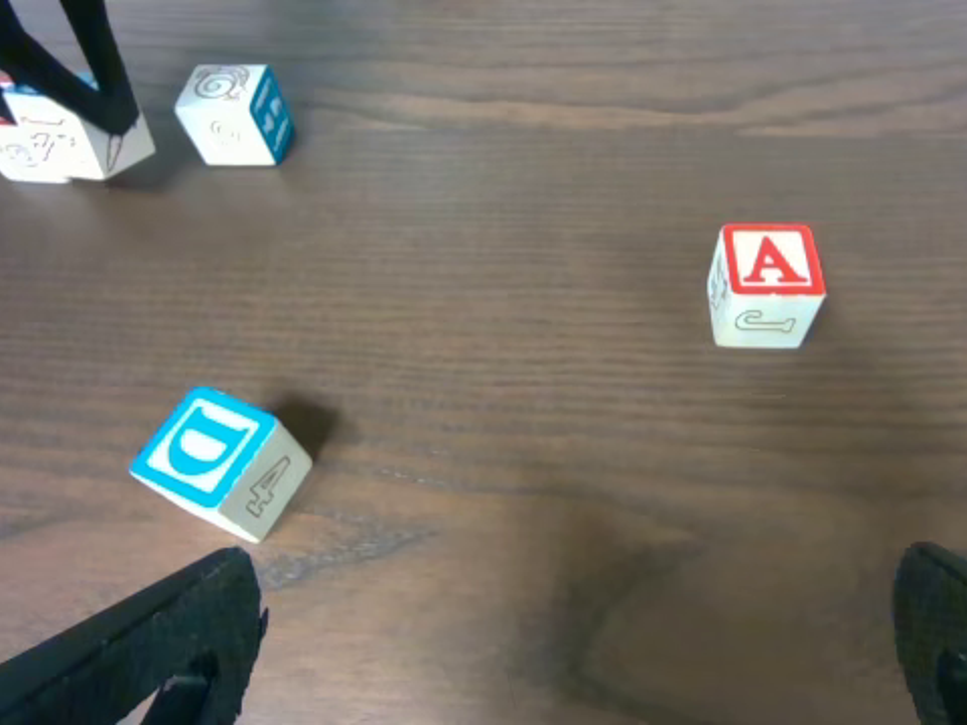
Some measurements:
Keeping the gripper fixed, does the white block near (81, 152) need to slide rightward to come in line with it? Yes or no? yes
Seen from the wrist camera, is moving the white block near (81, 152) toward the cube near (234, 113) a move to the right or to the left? right
